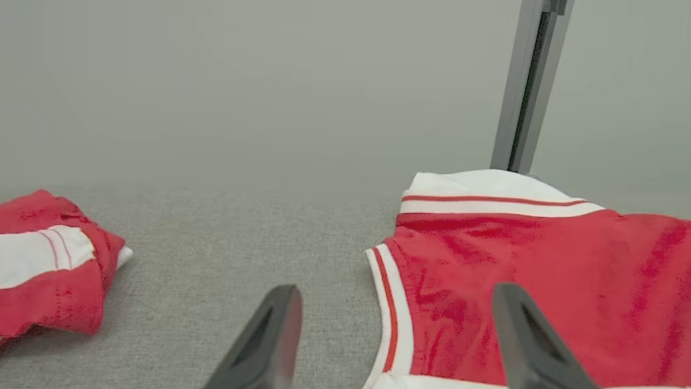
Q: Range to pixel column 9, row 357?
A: 230 millimetres
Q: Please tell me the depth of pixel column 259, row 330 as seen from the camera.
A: 94 millimetres
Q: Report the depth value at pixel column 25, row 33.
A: 681 millimetres
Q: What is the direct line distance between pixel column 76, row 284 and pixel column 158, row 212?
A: 136 millimetres
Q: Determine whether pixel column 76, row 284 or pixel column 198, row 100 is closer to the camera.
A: pixel column 76, row 284
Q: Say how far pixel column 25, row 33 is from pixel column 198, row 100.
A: 218 millimetres
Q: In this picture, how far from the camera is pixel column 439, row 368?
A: 207 millimetres
